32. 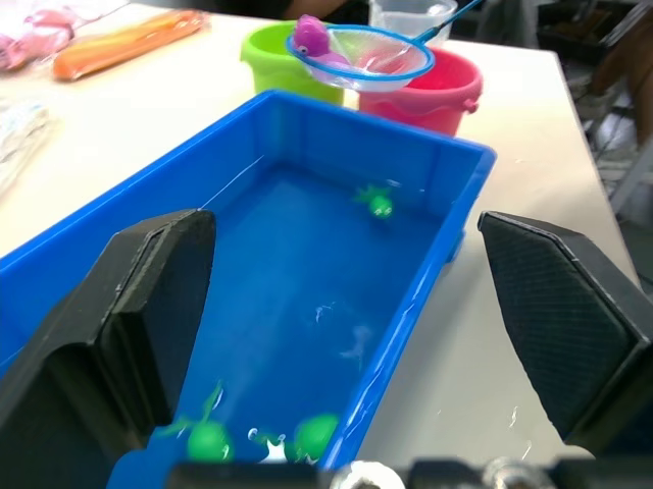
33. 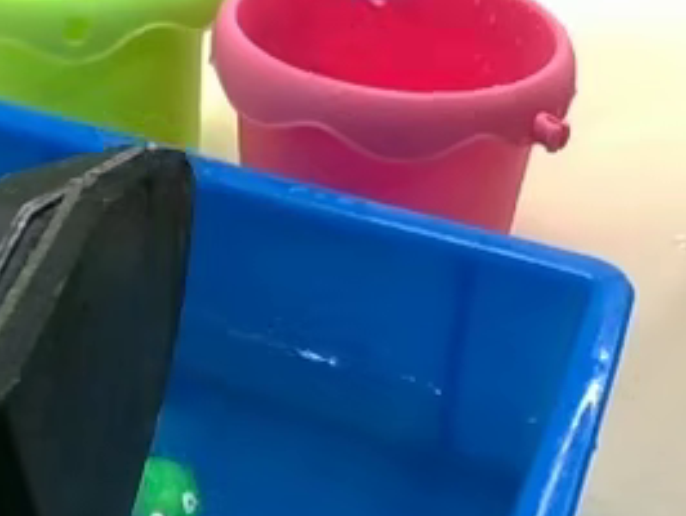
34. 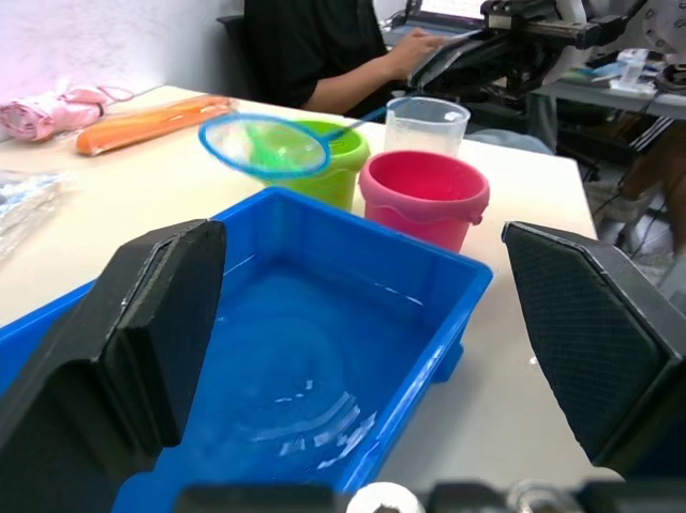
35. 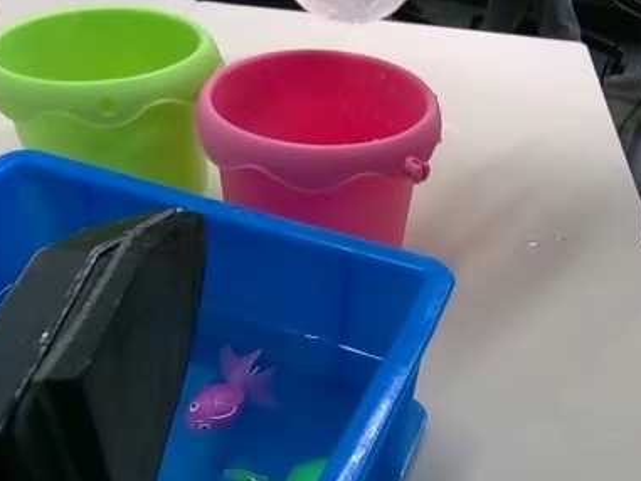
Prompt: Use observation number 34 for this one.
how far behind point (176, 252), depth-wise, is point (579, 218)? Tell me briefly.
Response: Just about 0.424 meters.

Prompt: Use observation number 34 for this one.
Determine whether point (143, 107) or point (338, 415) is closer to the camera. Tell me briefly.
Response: Point (338, 415), I think.

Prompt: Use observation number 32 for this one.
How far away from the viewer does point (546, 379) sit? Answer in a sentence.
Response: It's roughly 0.073 meters from the lens.

